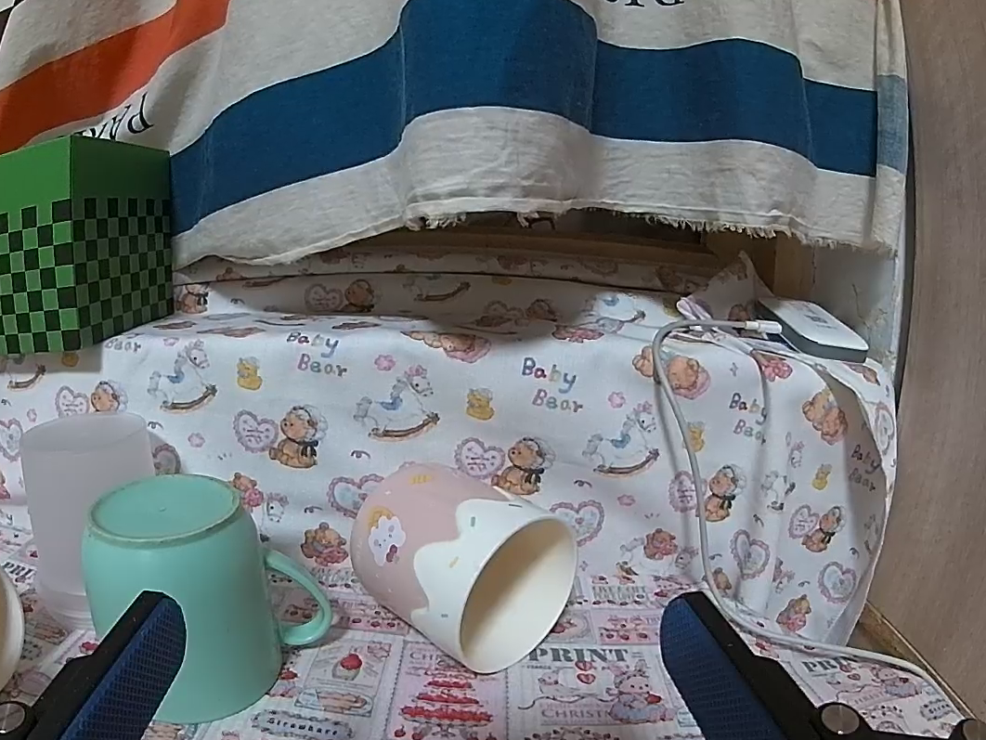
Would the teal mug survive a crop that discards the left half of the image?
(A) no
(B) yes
A
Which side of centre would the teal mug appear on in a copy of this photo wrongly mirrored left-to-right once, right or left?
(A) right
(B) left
A
